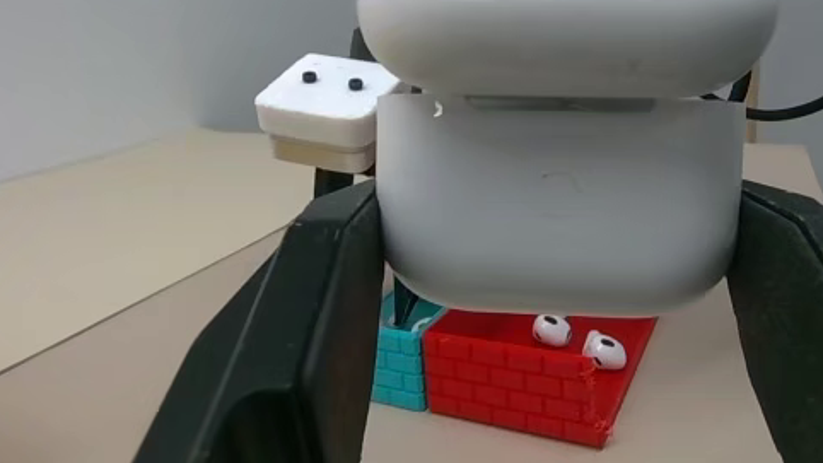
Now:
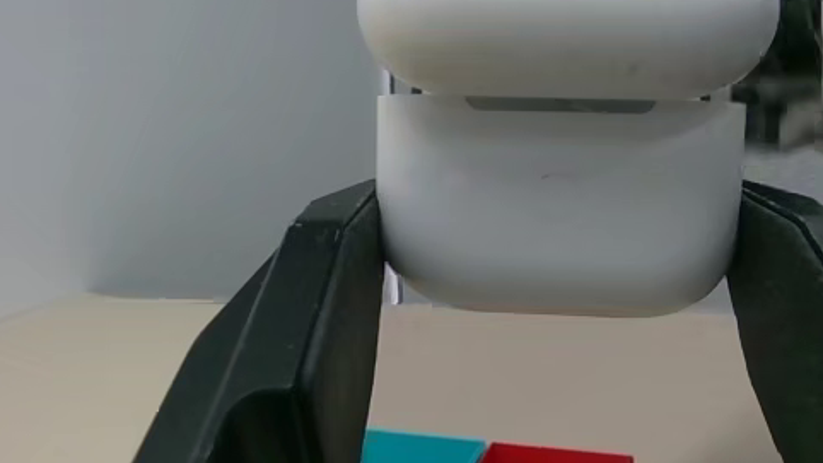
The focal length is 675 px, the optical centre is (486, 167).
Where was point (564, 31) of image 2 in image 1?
moved
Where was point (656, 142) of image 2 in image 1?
moved
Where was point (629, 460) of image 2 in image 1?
hidden
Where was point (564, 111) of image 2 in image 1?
moved
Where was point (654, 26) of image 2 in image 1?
moved
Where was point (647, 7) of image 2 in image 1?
moved
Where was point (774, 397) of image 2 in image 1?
on the gripper
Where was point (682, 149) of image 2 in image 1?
moved
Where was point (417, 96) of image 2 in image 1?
on the gripper
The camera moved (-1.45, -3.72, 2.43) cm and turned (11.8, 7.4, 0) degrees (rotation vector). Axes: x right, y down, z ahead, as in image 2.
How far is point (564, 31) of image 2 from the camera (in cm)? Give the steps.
Match in image 1: it moved, so can't triangulate
Depth by eye ≈ 7.5 cm
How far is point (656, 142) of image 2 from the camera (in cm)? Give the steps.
Match in image 1: it moved, so can't triangulate
Depth by eye ≈ 8.6 cm
